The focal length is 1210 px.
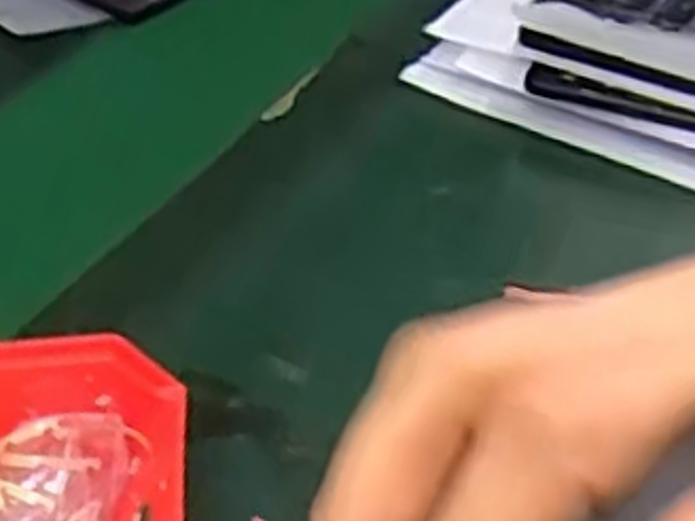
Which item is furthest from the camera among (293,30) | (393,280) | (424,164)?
(293,30)

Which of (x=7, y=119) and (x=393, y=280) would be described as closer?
(x=393, y=280)

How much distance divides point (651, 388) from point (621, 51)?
1.329 feet

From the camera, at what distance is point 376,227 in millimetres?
515

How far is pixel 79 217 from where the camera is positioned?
2.039ft

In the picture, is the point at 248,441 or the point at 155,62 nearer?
the point at 248,441

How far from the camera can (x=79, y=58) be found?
25.81 inches

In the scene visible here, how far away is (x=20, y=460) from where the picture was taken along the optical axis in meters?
0.380

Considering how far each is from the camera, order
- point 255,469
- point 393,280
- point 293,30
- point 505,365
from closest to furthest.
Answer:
point 505,365 < point 255,469 < point 393,280 < point 293,30

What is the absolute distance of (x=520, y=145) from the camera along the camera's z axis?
0.566 m

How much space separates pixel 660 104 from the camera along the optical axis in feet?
1.793

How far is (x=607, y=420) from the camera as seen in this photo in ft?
0.546

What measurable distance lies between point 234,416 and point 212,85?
289mm

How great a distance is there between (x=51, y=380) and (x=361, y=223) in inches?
6.71

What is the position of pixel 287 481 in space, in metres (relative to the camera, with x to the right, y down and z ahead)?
(-0.021, 0.077, 0.419)

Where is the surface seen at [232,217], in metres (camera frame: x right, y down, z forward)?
(-0.049, -0.018, 0.523)

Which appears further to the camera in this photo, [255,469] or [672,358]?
[255,469]

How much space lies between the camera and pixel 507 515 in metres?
0.165

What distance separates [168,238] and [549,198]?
172 mm

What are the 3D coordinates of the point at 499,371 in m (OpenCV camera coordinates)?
(0.022, 0.016, 0.177)

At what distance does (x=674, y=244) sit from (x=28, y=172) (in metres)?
0.323

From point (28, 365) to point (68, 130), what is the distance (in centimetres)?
28.1

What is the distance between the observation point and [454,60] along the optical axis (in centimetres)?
59.5
